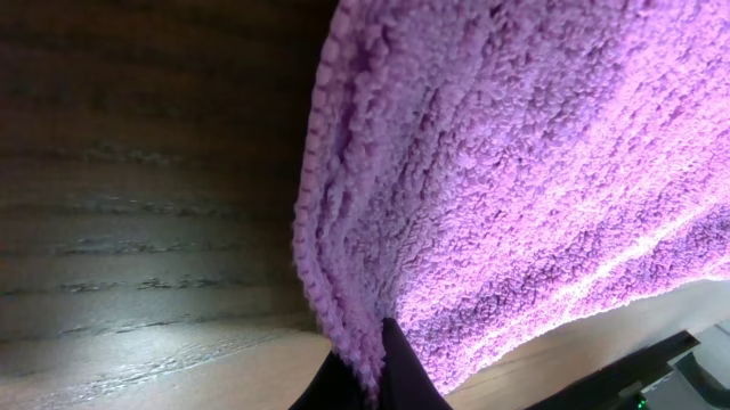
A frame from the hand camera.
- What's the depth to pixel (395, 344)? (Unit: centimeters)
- approx. 7.6 cm
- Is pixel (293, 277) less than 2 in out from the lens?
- no
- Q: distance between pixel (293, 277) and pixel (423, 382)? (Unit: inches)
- approx. 1.2 in
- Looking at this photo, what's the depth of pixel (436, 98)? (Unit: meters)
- approx. 0.062 m
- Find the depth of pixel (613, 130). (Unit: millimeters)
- approx. 90 mm
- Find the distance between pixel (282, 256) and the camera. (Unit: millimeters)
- approx. 66 mm
